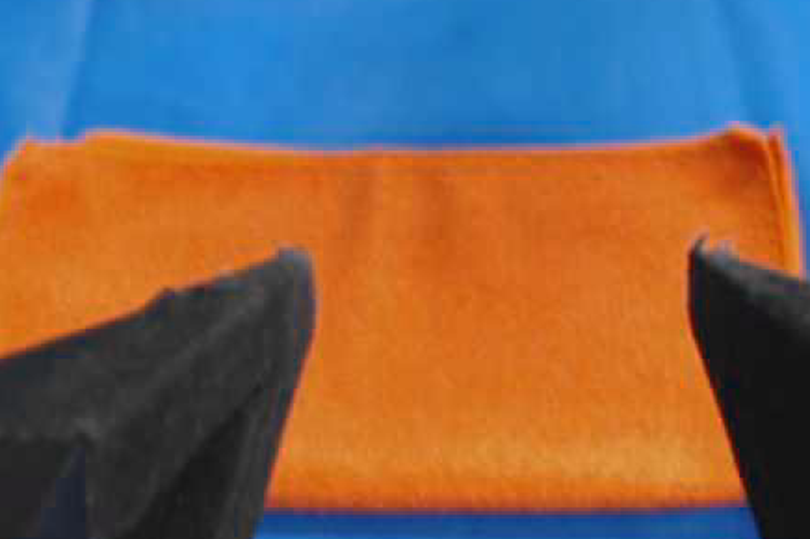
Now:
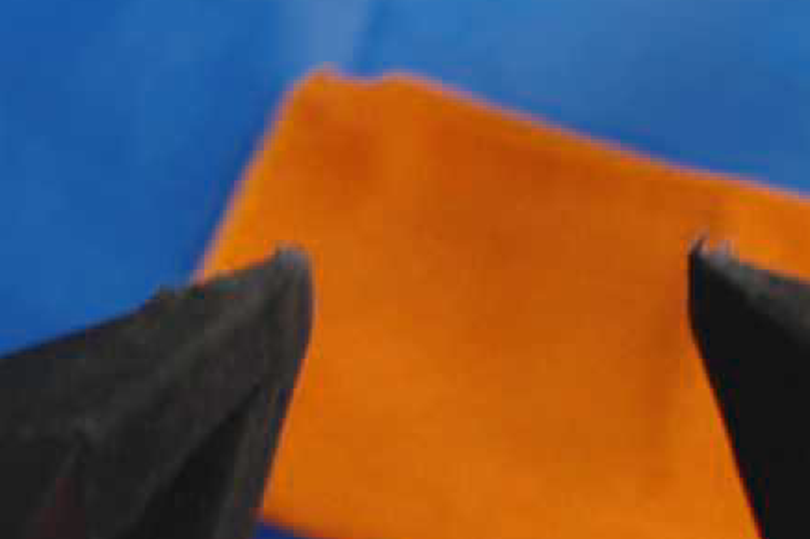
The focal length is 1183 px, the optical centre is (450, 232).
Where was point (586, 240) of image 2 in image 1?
[266, 225]
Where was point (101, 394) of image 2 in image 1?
on the gripper
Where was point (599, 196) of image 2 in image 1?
[272, 189]
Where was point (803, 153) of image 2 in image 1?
[433, 119]
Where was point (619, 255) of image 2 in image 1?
[294, 230]
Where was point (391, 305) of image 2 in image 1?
[112, 313]
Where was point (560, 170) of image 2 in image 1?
[238, 176]
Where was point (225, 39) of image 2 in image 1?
out of view
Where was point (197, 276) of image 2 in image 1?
out of view
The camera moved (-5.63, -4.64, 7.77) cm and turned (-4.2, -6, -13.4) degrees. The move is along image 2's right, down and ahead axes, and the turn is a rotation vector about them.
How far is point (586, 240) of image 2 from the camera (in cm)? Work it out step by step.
Match in image 1: (266, 225)
Lens distortion: small
With the camera's turn undone = (266, 225) rotated by (4.2, 6, 13.4) degrees = (406, 111)
Disparity in x = 406 - 586 = -180 px
Pixels from centre = 406 - 450 = -44 px
Depth = (focal length · move right - pixels from centre · move ahead) / disparity = (1183 · (-5.63) - (-44) · 7.77) / (-180) = (-6660.29 - (-341.88)) / (-180) = -6318.41 / (-180) = 35.1 cm
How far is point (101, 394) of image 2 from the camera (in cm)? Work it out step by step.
Match in image 1: it moves with the camera, so can't triangulate
Depth ≈ 9.1 cm
